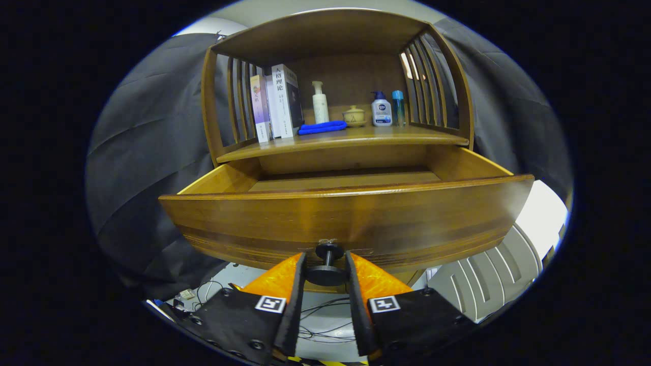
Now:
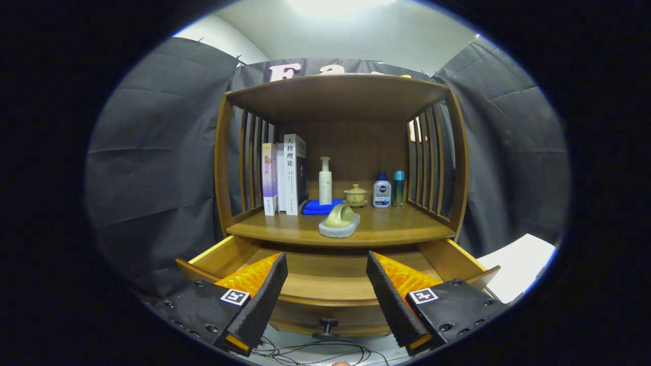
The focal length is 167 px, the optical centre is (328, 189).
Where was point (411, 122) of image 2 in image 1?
[402, 53]
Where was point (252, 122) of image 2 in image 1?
[239, 64]
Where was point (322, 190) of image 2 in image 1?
[317, 111]
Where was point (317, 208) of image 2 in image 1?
[313, 127]
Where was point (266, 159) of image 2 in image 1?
[255, 89]
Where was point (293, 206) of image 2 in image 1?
[287, 127]
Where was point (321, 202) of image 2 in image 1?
[318, 122]
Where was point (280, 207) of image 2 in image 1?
[275, 133]
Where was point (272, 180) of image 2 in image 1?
[263, 107]
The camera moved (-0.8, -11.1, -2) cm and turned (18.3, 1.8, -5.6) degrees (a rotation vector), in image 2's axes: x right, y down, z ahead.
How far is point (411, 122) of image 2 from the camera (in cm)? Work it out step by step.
In image 1: (402, 53)
Lens distortion: too large to triangulate
Depth: about 52.9 cm
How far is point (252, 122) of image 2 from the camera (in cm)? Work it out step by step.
In image 1: (239, 64)
Lens distortion: too large to triangulate
Depth: about 42.8 cm
